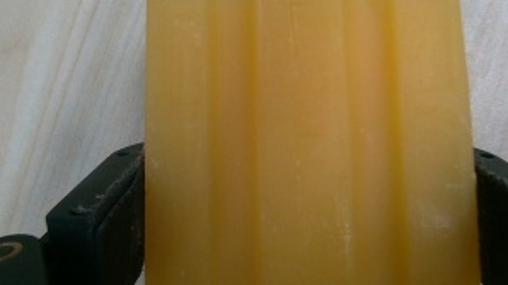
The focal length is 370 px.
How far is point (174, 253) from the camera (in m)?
0.073
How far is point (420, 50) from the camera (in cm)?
8.2
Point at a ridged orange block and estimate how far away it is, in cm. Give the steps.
Position in the image: (312, 248)
Edge pixels: (147, 157), (471, 157)
Size in the image = 471 - 147 = 324 px
Actual size ≈ 6.3 cm
Distance = focal length * actual size / size in the image = 370 * 6.3 / 324 = 7.2 cm
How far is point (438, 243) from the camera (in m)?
0.069
